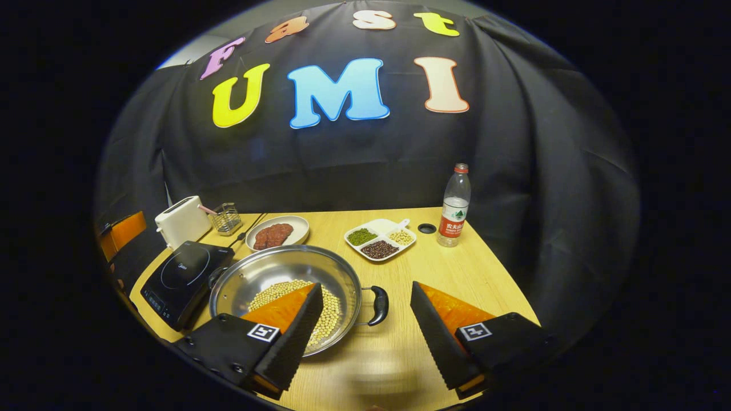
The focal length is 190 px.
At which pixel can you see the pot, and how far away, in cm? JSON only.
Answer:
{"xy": [286, 274], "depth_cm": 33.8}

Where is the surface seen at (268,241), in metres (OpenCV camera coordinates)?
(-0.272, 0.100, 0.450)

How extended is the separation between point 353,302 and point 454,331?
8.35 inches

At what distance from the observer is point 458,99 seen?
0.476m

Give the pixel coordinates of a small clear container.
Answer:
(226,218)

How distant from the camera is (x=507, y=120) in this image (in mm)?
455

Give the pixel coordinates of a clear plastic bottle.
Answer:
[454,205]

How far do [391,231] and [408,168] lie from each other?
0.897 ft

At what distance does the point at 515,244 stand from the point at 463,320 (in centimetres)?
82.2

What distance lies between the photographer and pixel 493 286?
271 mm

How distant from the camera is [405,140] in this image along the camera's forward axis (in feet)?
1.860

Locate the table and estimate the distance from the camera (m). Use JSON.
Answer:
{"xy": [457, 274], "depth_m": 0.327}

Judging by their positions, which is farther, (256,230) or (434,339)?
(256,230)

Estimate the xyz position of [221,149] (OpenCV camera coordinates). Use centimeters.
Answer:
(-64.5, -30.6, 58.4)

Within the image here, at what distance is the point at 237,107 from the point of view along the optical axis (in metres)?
0.497

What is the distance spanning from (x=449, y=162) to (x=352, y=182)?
360 mm

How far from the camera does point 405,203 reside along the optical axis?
0.670m

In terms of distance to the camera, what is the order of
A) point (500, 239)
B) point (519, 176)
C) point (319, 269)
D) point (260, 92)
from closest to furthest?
point (319, 269)
point (260, 92)
point (519, 176)
point (500, 239)

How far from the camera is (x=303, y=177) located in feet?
2.112

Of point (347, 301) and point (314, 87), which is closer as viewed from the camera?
point (347, 301)

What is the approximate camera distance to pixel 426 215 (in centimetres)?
59.2

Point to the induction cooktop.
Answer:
[183,280]

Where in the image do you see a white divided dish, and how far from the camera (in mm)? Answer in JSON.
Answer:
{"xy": [381, 228], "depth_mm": 509}
